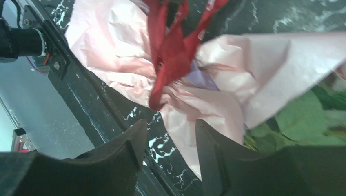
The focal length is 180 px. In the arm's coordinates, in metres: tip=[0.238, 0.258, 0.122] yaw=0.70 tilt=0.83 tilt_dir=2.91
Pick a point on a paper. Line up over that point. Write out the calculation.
Paper: pixel (266, 61)
Going straight down, the gripper lands at: (191, 106)
Offset right in the picture ≈ 0.067 m
Offset up in the picture ≈ 0.049 m
Picture right, in the arm's axes = (cos(yaw), sin(yaw)) = (cos(0.70), sin(0.70)) = (0.765, 0.644)
Picture up, in the arm's axes = (-sin(yaw), cos(yaw)) = (-0.644, 0.765)
Move = offset right · picture right + offset up · picture up = 0.067 · (0.765, 0.644) + 0.049 · (-0.644, 0.765) = (0.020, 0.081) m
Goal = tip + move = (0.238, 0.258) + (0.020, 0.081) = (0.258, 0.339) m
Distance to move = √(0.020² + 0.081²) = 0.083 m
Lined up to begin with (within 0.02 m)? 0.083 ≥ 0.02, so no
